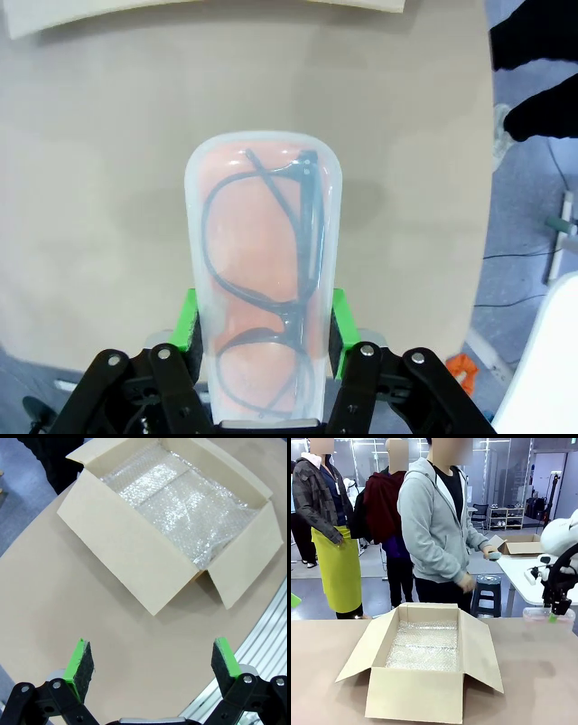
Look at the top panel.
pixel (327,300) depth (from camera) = 130 mm
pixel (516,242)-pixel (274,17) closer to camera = pixel (274,17)
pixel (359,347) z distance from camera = 103 mm
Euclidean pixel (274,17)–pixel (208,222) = 194 mm
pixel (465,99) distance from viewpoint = 249 mm
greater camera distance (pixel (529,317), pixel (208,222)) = pixel (529,317)
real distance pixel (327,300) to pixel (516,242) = 1536 mm
